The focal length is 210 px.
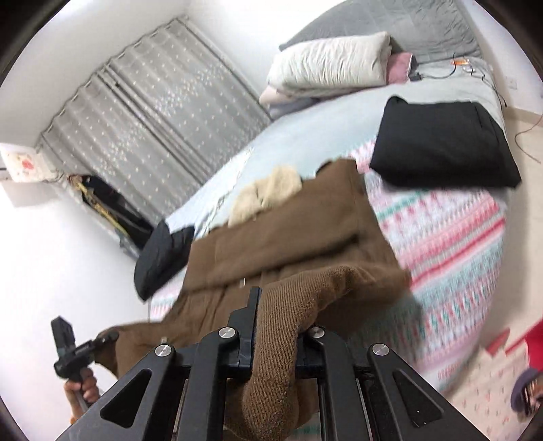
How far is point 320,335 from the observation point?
0.078 meters

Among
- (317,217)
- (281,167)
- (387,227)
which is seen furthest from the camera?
(281,167)

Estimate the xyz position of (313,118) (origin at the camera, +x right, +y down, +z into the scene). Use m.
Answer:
(0.236, -0.682, 1.050)

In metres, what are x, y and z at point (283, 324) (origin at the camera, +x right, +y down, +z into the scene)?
(0.005, 0.035, 0.079)

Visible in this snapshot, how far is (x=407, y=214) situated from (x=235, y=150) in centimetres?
238.7

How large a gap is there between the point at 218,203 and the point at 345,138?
0.611 metres

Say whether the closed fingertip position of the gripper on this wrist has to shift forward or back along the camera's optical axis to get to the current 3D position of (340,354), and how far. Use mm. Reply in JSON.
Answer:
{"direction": "back", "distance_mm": 64}

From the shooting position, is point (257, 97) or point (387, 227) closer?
point (387, 227)

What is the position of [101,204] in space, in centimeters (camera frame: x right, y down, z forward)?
(-176.6, -32.9, 158.6)

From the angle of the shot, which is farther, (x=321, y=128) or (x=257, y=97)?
(x=257, y=97)

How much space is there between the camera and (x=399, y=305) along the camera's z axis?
22.0 cm

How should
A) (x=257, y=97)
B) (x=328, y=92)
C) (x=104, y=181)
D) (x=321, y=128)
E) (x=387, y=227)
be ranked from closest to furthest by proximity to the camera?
(x=387, y=227)
(x=321, y=128)
(x=328, y=92)
(x=104, y=181)
(x=257, y=97)

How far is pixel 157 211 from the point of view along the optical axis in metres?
2.030

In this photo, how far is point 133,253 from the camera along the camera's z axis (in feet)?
6.267

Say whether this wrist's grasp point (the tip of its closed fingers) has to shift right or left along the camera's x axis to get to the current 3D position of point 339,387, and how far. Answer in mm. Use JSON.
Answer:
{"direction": "right", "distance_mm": 20}

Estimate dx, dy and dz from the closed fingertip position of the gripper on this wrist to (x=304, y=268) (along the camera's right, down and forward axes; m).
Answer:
(0.054, 0.018, 0.217)

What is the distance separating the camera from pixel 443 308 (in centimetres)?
17.7

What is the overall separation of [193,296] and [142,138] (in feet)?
6.830

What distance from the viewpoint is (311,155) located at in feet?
2.288

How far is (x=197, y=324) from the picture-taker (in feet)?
1.324

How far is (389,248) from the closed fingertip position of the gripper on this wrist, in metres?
0.213

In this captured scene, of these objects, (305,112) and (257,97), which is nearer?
(305,112)

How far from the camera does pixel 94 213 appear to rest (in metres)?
1.612

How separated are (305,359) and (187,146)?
2.422 metres

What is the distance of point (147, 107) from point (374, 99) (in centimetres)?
218.6

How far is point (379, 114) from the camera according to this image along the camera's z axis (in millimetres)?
618

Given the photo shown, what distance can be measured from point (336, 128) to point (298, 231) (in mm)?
598
